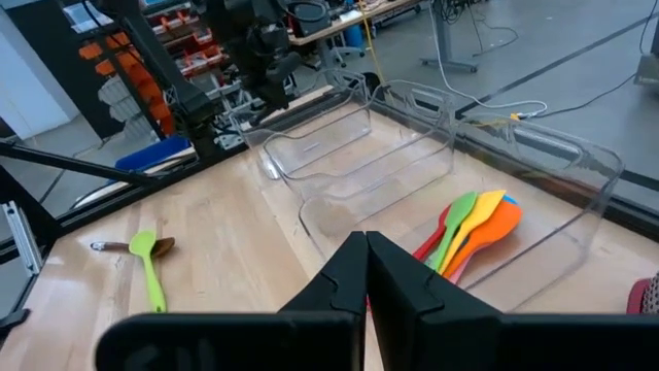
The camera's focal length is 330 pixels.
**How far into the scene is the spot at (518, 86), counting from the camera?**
Roughly 2.50 m from the viewpoint.

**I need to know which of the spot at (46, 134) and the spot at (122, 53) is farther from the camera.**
The spot at (46, 134) lies farther out.

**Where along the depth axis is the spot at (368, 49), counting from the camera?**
Its depth is about 4.25 m.

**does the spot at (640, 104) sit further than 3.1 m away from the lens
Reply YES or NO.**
NO

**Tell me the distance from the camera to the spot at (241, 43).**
Depth: 0.52 m.

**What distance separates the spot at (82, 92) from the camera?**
Maybe 3.71 m.

